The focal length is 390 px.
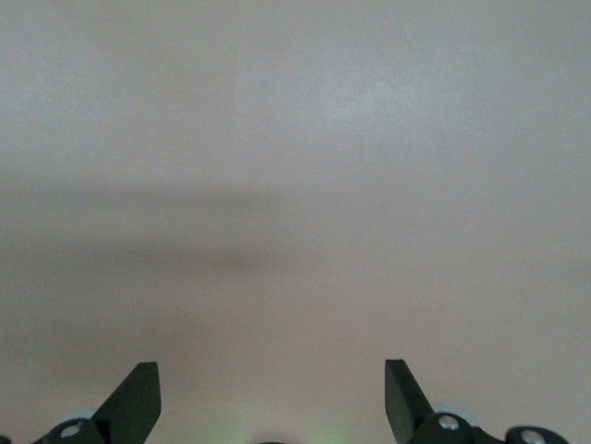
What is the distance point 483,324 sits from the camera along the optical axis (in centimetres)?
64.2

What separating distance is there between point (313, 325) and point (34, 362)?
497mm

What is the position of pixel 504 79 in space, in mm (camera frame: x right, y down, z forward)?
(307, -209, 560)

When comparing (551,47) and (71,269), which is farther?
(71,269)

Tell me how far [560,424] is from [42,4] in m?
1.085

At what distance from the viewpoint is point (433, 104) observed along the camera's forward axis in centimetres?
57.0

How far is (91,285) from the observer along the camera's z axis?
640 millimetres

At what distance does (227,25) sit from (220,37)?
19 mm

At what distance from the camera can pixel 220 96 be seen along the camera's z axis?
572 millimetres

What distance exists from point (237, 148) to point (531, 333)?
0.577 m

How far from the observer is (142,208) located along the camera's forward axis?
612 mm

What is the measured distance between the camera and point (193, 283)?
63.7 cm

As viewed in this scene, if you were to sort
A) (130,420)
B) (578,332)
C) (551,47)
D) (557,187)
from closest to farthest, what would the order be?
(130,420) < (551,47) < (557,187) < (578,332)

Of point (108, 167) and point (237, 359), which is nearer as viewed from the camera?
point (108, 167)

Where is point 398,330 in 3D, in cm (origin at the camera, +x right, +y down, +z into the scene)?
(17.4, 18.4, 64.8)

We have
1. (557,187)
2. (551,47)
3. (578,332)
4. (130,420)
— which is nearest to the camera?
(130,420)

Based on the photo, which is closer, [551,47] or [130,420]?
[130,420]

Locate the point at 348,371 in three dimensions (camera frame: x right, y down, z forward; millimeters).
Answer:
(93, 262, 666)

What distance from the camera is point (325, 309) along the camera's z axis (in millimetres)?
643

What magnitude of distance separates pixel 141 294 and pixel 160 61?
1.216ft

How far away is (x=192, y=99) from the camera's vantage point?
1.882ft

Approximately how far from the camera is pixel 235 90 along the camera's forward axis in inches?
22.43

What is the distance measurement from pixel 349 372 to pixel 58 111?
634mm
